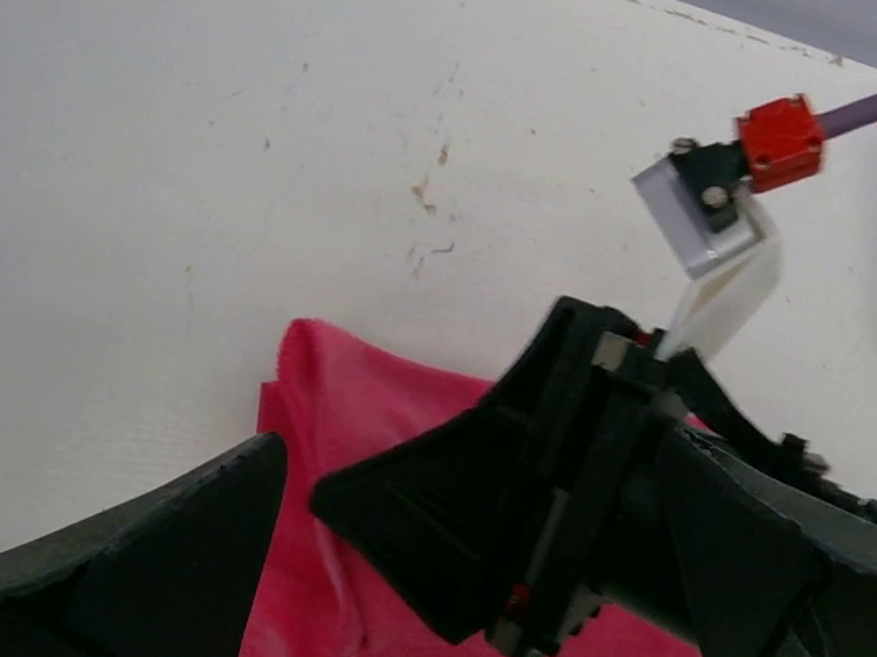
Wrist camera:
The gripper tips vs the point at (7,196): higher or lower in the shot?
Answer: Lower.
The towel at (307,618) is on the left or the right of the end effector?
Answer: Left.
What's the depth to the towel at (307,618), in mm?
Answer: Approximately 298 mm.
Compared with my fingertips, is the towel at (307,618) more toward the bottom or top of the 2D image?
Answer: Bottom.
